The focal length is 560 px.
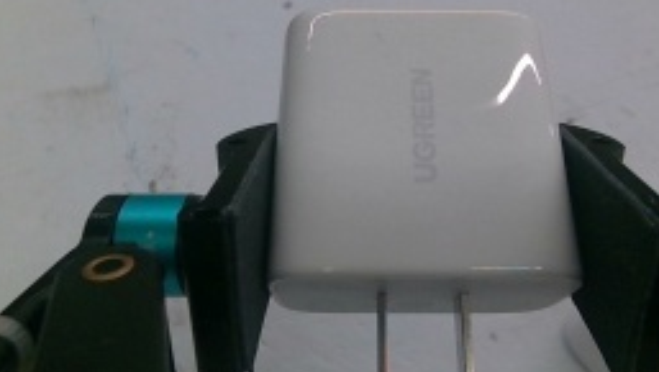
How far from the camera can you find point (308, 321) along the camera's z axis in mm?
182

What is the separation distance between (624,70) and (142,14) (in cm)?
24.3

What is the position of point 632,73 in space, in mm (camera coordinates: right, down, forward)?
(155, -58, 272)

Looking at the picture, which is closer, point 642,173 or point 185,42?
point 642,173

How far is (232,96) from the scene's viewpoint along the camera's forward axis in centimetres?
24.2

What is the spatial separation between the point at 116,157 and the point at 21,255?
48 millimetres

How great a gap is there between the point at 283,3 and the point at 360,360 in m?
0.188

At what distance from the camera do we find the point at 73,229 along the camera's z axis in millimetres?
198

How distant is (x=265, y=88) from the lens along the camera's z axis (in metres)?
0.247

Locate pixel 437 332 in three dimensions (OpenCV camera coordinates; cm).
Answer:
(3.5, 4.8, 18.2)

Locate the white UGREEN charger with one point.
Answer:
(416, 162)

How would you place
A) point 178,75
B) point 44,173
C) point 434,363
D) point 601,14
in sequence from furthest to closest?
point 601,14 → point 178,75 → point 44,173 → point 434,363

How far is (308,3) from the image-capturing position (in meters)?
0.287

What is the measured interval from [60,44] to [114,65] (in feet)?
0.095

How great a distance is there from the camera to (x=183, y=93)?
0.241 meters

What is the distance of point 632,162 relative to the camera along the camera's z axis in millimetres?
234

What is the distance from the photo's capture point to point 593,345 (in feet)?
0.571

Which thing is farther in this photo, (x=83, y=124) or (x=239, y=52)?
(x=239, y=52)
